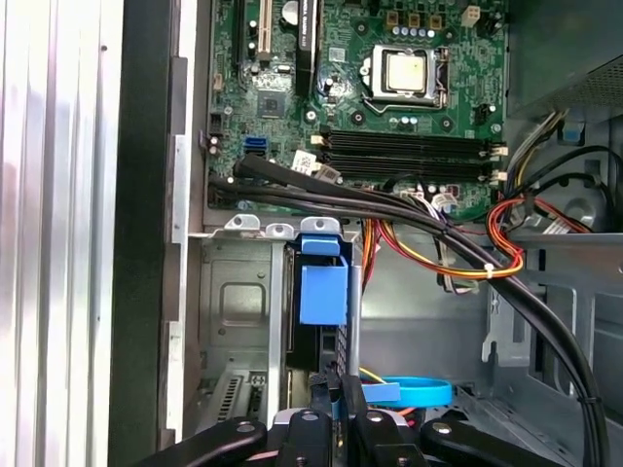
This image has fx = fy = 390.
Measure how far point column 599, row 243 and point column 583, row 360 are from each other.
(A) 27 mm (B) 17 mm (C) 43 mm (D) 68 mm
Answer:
(D) 68 mm
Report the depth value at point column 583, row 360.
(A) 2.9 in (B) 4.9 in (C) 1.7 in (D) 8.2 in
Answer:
(D) 8.2 in
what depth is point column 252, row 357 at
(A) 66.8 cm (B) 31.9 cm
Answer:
(B) 31.9 cm
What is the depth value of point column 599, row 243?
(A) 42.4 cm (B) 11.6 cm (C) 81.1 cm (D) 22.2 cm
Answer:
(D) 22.2 cm
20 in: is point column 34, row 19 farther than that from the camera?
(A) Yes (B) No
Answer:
(B) No
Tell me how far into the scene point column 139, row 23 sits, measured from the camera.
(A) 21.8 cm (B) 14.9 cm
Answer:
(B) 14.9 cm
